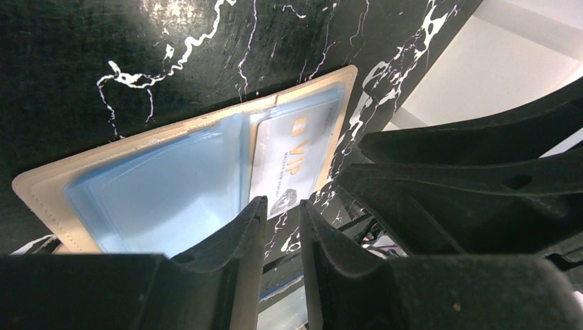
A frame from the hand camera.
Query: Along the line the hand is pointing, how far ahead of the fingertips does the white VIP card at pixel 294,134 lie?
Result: 39 mm
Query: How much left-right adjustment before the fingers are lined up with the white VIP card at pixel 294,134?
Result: right: 7 mm
